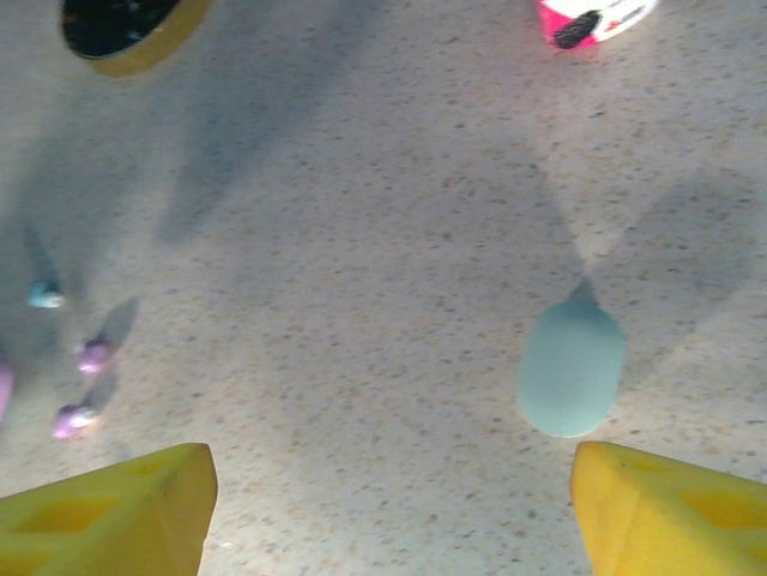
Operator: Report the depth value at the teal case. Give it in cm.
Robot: 21.2 centimeters
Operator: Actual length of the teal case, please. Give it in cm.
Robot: 6.4 centimeters
